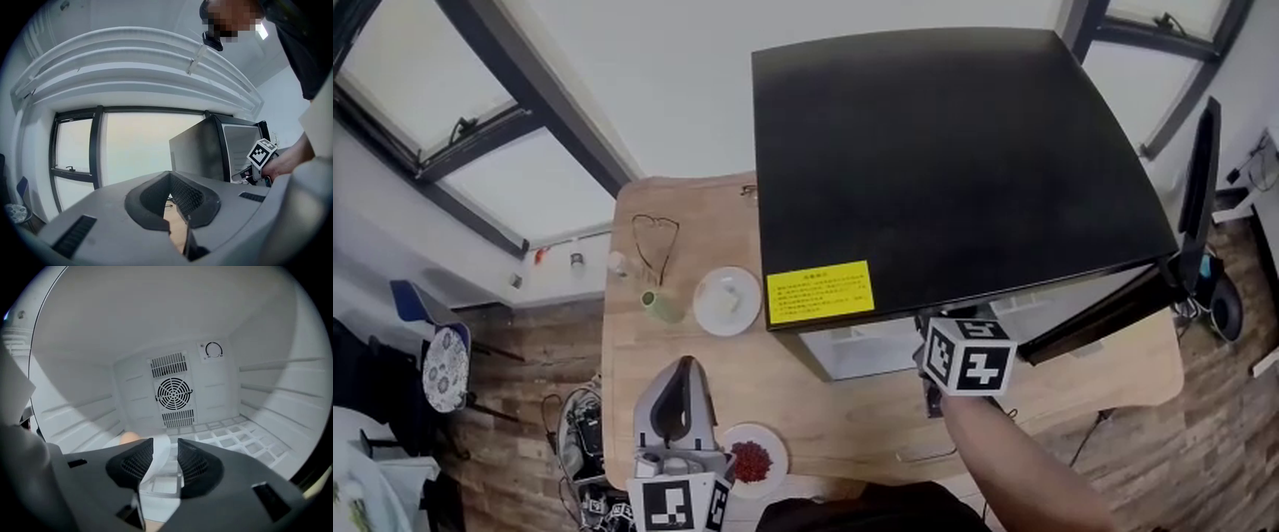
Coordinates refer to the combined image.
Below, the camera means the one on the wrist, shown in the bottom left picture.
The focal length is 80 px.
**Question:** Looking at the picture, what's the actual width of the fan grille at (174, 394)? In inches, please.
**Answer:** 3.3in

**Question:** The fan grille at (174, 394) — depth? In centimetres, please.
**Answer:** 19.1cm

